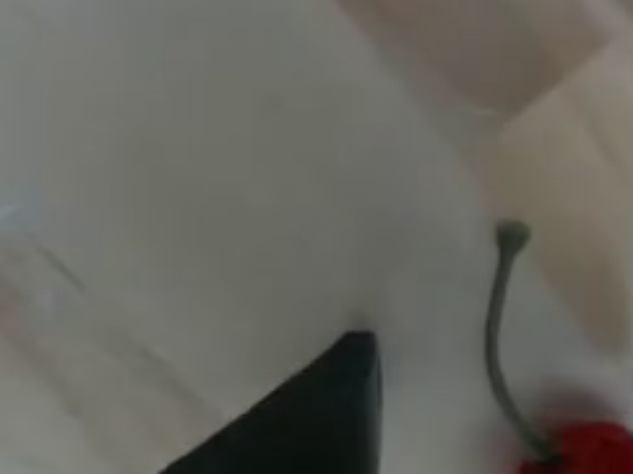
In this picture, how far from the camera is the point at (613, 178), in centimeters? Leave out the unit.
10
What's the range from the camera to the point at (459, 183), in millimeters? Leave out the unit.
99
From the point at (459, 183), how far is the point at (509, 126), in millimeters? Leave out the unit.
9
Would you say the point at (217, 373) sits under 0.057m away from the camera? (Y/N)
N
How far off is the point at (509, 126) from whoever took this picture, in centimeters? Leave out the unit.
10
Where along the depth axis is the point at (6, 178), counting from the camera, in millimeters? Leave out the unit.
96
